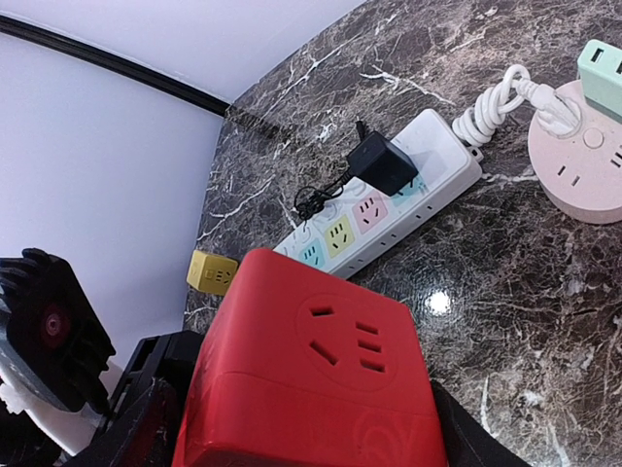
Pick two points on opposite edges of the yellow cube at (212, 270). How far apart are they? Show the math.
Actual span ≈ 6.0 cm
Edges: (207, 292), (216, 255)
Span in the image = √((216 - 207)² + (292 - 255)²) = 38 px
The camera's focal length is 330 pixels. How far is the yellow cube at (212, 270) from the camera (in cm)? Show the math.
Depth = focal length × actual span / span in the image = 330 × 6.0 / 38 = 52.1 cm
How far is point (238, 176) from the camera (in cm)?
61.7
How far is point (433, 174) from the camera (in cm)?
25.2
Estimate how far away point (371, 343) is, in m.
0.081
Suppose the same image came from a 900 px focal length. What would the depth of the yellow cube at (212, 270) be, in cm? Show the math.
Depth = focal length × actual span / span in the image = 900 × 6.0 / 38 = 142.1 cm
